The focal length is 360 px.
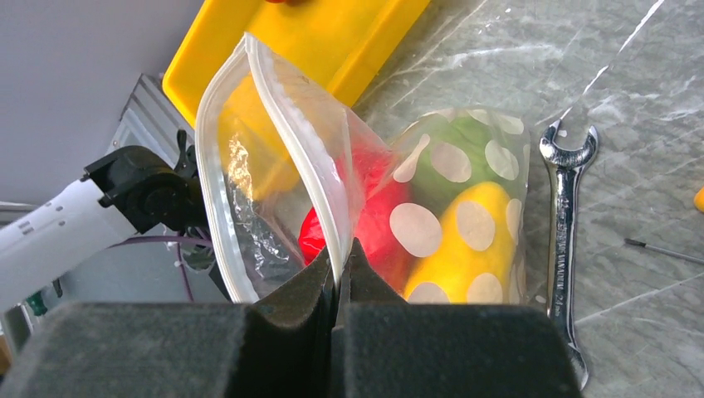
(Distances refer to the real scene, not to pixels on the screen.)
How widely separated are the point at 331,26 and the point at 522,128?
252mm

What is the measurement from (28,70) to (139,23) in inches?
6.37

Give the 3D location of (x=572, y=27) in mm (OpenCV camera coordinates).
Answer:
(184, -146, 306)

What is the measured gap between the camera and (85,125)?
596mm

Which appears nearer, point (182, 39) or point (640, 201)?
point (640, 201)

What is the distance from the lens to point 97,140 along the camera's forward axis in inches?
24.68

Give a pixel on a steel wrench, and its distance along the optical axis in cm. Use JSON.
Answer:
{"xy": [564, 240], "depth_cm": 29.2}

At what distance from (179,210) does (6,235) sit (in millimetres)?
144

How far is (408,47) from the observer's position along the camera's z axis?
0.379m

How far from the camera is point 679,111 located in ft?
0.880

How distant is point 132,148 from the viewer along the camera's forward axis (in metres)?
0.392

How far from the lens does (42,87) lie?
0.522 metres

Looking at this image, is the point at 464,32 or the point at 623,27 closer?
the point at 623,27

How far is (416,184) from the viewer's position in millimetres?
217

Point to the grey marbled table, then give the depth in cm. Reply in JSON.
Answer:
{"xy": [630, 133], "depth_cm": 28.2}

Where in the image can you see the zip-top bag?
[275,191]

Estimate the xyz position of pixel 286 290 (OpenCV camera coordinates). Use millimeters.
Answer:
(-17, 23, 88)

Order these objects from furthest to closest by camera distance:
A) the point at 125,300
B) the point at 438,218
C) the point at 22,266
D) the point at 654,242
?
the point at 125,300 → the point at 22,266 → the point at 654,242 → the point at 438,218

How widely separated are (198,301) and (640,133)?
20.89 inches

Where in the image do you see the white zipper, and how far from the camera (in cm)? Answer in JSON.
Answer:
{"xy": [305, 160], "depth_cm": 12.1}

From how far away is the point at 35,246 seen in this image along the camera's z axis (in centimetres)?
32.6
